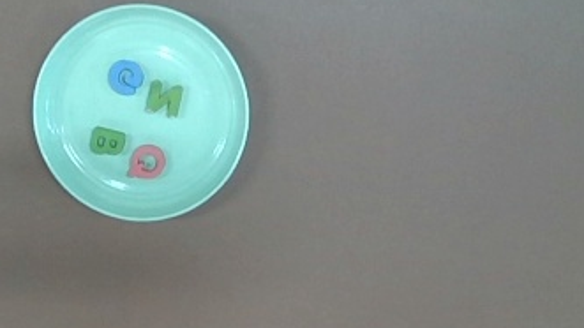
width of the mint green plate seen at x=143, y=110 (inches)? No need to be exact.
8 in

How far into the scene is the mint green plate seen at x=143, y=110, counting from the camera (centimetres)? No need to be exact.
65 cm

